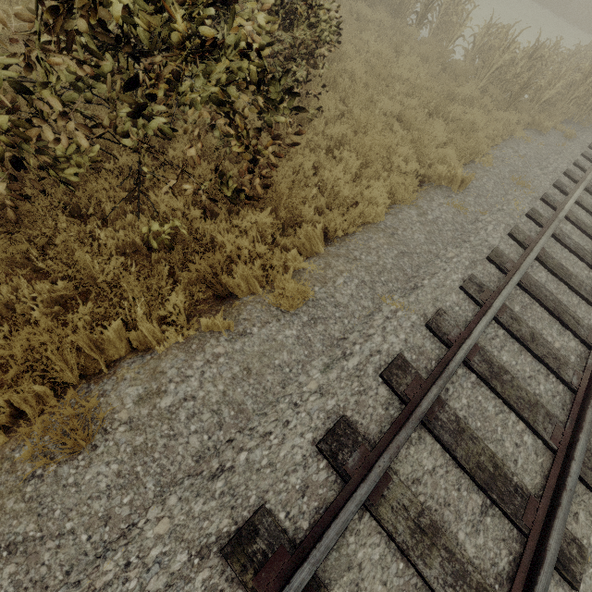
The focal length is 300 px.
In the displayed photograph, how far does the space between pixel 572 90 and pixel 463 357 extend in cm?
1193

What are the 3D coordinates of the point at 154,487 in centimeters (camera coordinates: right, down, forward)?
(-114, 153, 237)

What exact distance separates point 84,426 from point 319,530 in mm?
2108

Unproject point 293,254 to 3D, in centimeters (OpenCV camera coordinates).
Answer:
(-3, -55, 399)

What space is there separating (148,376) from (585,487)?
4820 millimetres

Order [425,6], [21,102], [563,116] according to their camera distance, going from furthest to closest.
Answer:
[425,6], [563,116], [21,102]

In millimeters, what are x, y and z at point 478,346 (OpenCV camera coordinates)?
(2329, 643, 3773)

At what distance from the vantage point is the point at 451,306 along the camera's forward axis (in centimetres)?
409

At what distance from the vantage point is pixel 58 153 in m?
3.35

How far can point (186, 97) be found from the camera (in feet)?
9.71

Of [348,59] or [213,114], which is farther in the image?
[348,59]

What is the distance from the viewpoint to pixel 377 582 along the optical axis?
92.3 inches

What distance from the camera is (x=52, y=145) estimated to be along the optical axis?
2.75 m

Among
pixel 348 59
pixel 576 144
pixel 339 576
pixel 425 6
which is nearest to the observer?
pixel 339 576

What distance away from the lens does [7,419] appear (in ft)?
8.37

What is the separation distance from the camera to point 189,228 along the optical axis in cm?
393

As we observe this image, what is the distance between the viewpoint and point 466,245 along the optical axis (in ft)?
16.3

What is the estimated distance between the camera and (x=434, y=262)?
15.2 feet

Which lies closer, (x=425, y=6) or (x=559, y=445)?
(x=559, y=445)

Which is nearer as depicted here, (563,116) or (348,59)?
(348,59)

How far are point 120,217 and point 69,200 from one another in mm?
655

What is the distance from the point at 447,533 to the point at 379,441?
0.95 meters

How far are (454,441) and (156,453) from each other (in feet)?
9.40
